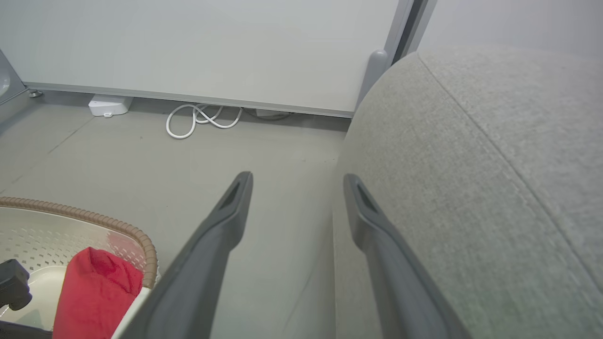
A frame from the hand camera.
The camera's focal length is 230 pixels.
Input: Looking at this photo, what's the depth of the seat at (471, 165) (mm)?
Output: 115mm
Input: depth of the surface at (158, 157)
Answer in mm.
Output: 556mm
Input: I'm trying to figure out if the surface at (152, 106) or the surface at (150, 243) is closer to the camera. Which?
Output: the surface at (150, 243)
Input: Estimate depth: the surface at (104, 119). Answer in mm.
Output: 637mm
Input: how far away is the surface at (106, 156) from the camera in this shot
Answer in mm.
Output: 542mm
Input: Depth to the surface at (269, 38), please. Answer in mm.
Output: 500mm
